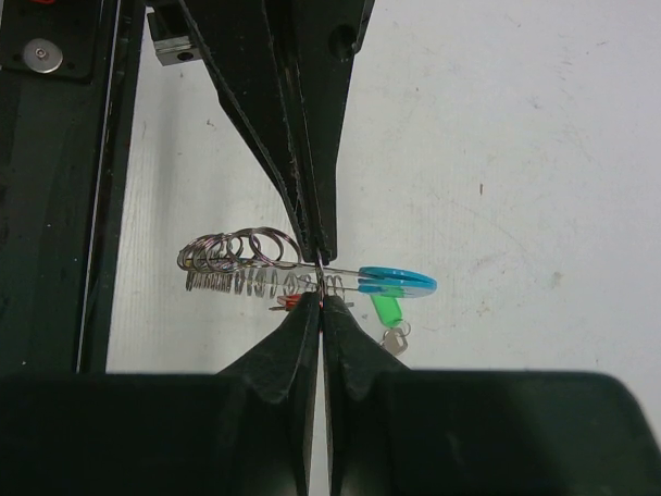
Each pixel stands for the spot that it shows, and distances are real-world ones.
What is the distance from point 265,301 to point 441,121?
0.260 meters

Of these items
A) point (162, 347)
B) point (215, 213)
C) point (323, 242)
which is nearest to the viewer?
point (323, 242)

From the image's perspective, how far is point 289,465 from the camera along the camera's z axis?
0.207 ft

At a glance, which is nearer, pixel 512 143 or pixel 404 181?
pixel 404 181

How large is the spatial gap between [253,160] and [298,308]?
29.4 cm

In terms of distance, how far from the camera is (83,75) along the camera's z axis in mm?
363

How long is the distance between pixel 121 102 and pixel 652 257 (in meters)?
0.593

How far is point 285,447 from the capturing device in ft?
0.187

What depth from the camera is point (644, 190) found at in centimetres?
50.7

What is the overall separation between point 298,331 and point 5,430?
0.077 meters

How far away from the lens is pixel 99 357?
0.348 meters

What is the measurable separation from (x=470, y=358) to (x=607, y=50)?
0.412 metres

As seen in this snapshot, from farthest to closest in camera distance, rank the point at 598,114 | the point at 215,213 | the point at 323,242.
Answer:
1. the point at 598,114
2. the point at 215,213
3. the point at 323,242

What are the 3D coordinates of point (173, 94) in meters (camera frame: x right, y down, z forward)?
(-0.142, -0.139, 0.385)

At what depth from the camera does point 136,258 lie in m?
0.363

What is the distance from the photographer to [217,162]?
388 millimetres

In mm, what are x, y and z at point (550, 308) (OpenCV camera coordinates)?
(236, 65, 456)

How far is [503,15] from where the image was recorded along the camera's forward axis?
1.590 feet

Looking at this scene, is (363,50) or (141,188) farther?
(363,50)

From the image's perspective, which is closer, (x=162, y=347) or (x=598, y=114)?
(x=162, y=347)

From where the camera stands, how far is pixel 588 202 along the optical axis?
485 millimetres

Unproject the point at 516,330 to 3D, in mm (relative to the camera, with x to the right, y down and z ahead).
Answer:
(194, 86, 444)

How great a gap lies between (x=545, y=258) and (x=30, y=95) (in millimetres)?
514
